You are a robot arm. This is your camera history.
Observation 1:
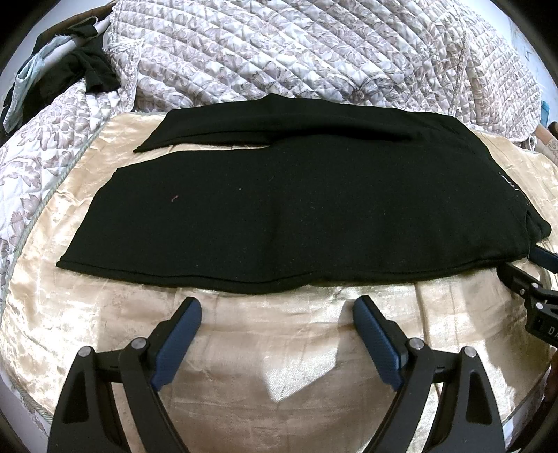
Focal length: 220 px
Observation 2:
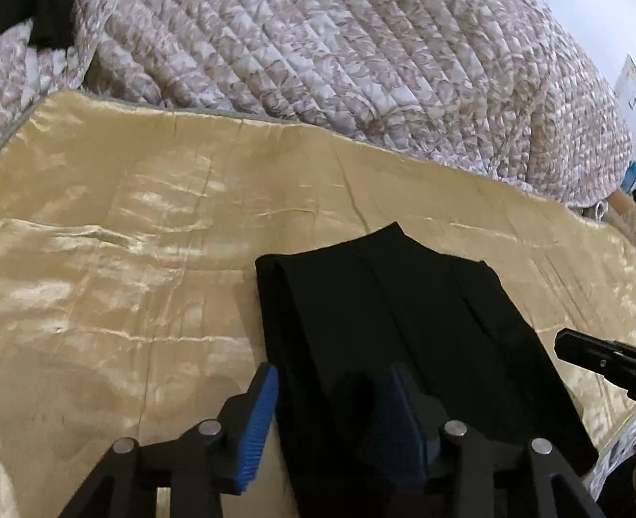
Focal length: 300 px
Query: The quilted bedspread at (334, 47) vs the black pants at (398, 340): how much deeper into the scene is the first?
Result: 0.196 m.
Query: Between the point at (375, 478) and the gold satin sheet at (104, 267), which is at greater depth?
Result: The gold satin sheet at (104, 267).
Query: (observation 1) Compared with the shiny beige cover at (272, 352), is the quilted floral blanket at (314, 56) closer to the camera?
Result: Nope.
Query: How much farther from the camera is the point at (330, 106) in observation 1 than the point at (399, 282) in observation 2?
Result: 0.086 m.
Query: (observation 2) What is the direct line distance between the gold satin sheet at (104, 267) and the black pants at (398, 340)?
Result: 0.182 m.
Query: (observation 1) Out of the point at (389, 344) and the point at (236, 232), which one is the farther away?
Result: The point at (236, 232).
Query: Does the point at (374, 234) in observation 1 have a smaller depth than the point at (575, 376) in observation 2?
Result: Yep.
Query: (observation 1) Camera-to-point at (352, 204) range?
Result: 0.144 m.
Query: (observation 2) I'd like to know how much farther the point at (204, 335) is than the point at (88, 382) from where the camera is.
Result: 0.043 m.
